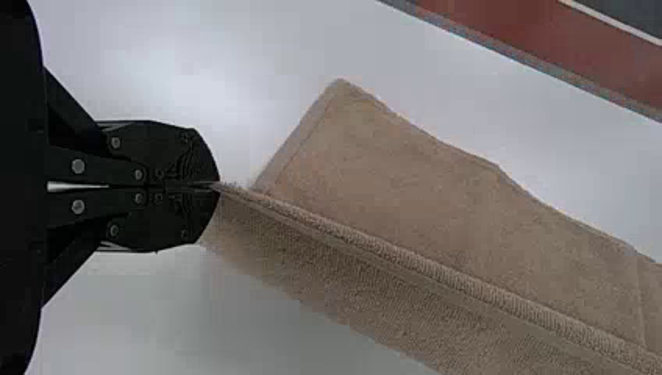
Relative to the camera, is the surface at <402, 39> farther off than the towel seen at <406, 180>? Return JSON.
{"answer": true}
Where along the depth axis is the surface at <342, 39>, counting from the camera? I need it in mm. Return JSON.
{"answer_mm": 418}
Give me the range from the camera to the surface at <494, 205>. I need it in mm. Return JSON.
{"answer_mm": 336}
Of the two, the surface at <153, 357> and the surface at <370, 33>, which one is farther back? Return JSON.
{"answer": "surface at <370, 33>"}
